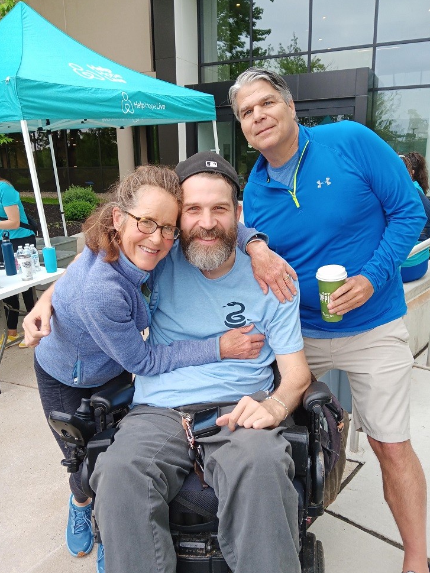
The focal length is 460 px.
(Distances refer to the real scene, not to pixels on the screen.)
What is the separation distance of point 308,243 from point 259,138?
20.0 inches

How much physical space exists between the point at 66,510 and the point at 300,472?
5.17ft

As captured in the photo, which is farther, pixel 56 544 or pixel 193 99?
pixel 193 99

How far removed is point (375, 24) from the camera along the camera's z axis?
1060 cm

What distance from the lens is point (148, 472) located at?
150 centimetres

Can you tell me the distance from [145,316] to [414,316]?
109 inches

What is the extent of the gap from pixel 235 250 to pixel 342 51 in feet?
35.7

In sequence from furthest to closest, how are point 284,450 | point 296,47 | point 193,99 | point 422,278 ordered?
point 296,47 → point 193,99 → point 422,278 → point 284,450

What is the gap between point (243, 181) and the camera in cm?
1255

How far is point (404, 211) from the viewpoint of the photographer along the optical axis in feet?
6.39

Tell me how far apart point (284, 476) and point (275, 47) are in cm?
1236

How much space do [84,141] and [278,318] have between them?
52.9 ft

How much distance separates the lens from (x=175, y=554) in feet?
4.88

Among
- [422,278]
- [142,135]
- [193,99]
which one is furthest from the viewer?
[142,135]

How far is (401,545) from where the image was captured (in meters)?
2.18

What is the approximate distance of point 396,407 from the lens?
1.98 metres

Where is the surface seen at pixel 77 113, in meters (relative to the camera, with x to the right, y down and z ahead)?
(-1.46, -1.84, 4.95)

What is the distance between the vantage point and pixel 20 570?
2.12m

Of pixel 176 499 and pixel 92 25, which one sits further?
pixel 92 25

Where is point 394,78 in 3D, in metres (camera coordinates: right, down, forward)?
(4.13, -4.78, 10.71)

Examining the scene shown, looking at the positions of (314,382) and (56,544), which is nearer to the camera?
(314,382)

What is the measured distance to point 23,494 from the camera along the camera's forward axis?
8.65 ft

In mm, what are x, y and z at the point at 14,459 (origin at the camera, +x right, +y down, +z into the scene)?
(-1281, 1103, 2955)
